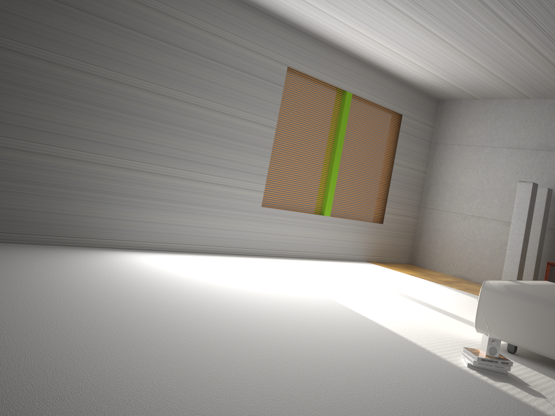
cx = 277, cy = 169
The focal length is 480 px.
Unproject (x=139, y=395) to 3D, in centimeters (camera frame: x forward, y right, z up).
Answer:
(203, -59, -96)

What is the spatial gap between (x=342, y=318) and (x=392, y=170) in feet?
16.7

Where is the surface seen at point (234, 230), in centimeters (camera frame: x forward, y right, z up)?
(616, -55, -78)

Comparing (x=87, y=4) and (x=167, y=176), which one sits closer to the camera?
(x=87, y=4)

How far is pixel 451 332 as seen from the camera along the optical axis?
4.20 m

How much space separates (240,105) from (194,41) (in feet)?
3.21

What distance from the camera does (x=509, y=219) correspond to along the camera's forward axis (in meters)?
7.79

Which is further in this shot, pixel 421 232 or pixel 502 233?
pixel 421 232

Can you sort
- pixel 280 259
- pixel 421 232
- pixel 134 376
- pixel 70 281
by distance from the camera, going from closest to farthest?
pixel 134 376 < pixel 70 281 < pixel 280 259 < pixel 421 232

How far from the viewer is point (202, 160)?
18.8ft

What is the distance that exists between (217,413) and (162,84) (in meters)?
3.96

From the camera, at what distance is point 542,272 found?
732cm

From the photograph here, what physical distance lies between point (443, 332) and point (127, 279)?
272 centimetres

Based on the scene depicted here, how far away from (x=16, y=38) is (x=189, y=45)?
5.87ft

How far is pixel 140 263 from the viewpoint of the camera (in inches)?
182

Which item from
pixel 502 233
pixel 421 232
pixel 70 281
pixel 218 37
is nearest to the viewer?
pixel 70 281

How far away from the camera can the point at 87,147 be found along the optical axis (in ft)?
15.8

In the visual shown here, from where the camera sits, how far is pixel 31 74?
4.42m

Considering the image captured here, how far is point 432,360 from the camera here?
3.28 meters

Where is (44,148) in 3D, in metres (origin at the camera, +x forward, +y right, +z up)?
(4.56, -2.21, 0.20)

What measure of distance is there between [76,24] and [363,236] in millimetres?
5361

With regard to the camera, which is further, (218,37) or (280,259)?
(280,259)

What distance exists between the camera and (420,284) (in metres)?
6.68
